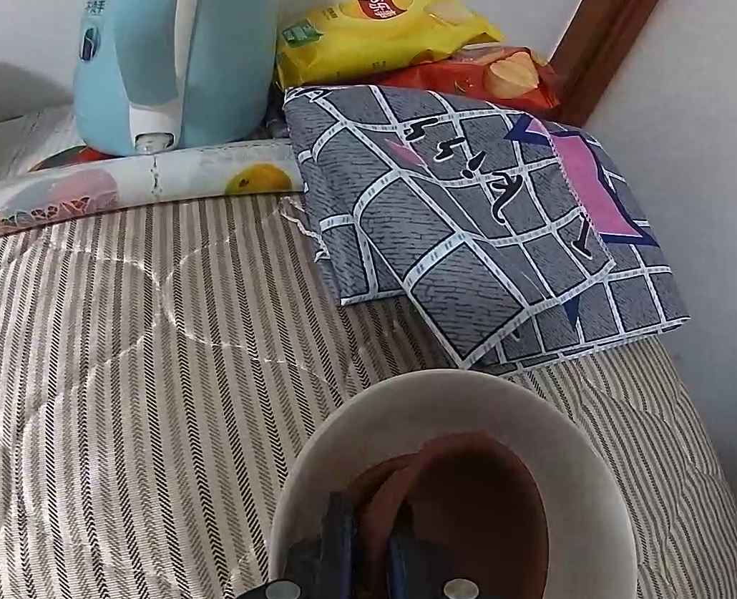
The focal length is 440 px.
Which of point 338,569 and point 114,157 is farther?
point 114,157

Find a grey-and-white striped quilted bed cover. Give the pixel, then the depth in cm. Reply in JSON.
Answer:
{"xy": [52, 398], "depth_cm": 15.3}

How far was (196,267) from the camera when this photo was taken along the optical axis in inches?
8.60

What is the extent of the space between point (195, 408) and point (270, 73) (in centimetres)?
24.2

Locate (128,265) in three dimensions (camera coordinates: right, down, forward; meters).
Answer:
(-0.125, -0.023, 0.208)

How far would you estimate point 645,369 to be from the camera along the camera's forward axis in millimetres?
275

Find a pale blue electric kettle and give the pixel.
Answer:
(174, 18)

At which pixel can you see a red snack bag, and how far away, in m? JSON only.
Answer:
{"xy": [506, 76], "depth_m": 0.289}

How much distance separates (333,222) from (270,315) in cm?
5.6

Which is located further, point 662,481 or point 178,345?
point 662,481

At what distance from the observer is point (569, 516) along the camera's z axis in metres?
0.133

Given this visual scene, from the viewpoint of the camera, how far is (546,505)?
140 mm

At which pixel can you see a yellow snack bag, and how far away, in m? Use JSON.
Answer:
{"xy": [381, 33], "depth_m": 0.301}

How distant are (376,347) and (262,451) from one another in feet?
0.254

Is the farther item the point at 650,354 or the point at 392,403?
the point at 650,354

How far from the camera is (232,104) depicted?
0.263 metres

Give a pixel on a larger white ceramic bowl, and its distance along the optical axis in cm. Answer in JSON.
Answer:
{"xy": [553, 426], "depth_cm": 14.2}

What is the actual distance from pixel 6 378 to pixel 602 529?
0.258 m

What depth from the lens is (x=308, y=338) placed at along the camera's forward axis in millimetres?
208

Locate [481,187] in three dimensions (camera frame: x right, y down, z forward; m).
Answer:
(0.067, -0.070, 0.255)

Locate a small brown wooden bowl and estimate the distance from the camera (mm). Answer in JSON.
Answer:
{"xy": [474, 527], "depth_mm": 120}

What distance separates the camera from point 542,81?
0.292 m

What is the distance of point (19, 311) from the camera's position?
173 millimetres
